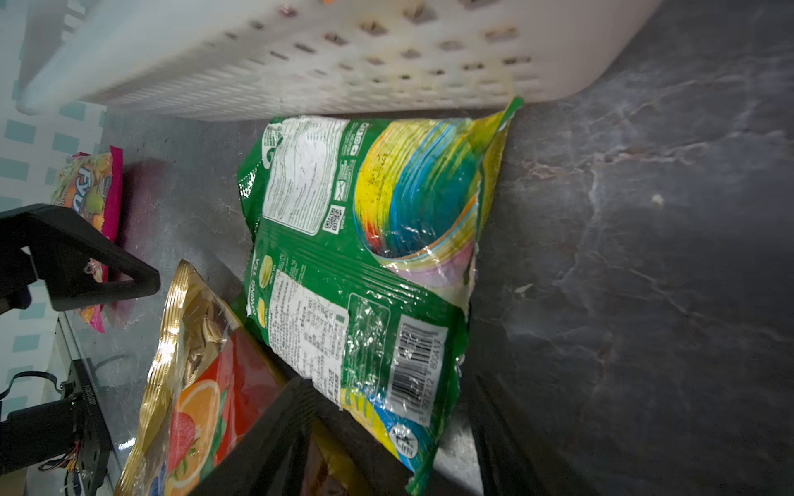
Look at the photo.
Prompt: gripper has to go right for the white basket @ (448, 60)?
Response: yes

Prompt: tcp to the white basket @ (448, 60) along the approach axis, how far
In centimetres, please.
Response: 2.4

